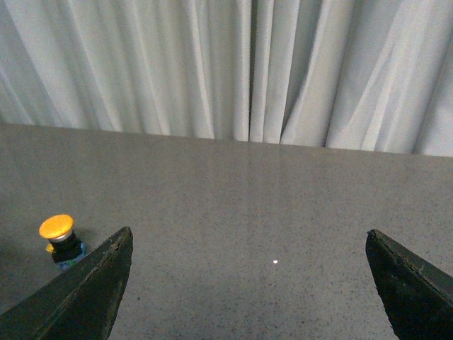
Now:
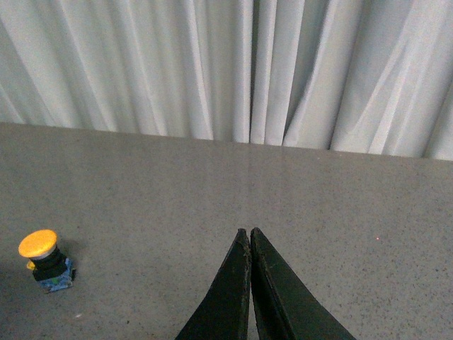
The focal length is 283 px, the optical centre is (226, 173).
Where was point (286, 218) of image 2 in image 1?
[283, 208]
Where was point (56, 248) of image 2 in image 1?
[73, 232]
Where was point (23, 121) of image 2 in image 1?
[33, 122]
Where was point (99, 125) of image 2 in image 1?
[105, 125]
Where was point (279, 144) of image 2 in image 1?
[277, 142]
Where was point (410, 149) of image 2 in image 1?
[400, 145]
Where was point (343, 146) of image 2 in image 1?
[337, 144]
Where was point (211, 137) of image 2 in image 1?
[212, 136]
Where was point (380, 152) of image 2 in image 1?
[372, 149]
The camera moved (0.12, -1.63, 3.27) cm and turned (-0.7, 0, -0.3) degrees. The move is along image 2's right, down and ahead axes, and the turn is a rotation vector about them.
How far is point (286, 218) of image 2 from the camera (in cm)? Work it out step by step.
Match in image 1: (283, 208)
Lens distortion: small
With the camera's turn undone = (283, 208) rotated by (0.7, 0, 0.3) degrees = (283, 205)
Parallax in y = 205 - 218 = -13 px
Pixels from centre = 205 - 173 = 32 px
Depth = (focal length · move down - pixels from centre · move ahead) / parallax = (283 · (-1.63) - 32 · 3.27) / (-13) = (-461.29 - 104.64) / (-13) = -565.93 / (-13) = 43.5 cm
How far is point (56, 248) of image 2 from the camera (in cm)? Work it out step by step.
Match in image 1: (73, 232)
Lens distortion: small
With the camera's turn undone = (73, 232) rotated by (0.7, 0, 0.3) degrees = (73, 228)
Parallax in y = 228 - 248 = -20 px
Pixels from centre = 228 - 173 = 55 px
Depth = (focal length · move down - pixels from centre · move ahead) / parallax = (283 · (-1.63) - 55 · 3.27) / (-20) = (-461.29 - 179.85) / (-20) = -641.14 / (-20) = 32.1 cm
